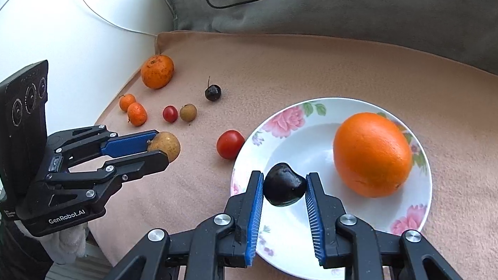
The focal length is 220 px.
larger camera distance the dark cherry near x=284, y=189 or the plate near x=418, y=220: The plate.
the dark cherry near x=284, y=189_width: 2.2 centimeters.
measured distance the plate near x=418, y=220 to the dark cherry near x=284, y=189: 11.7 centimeters.
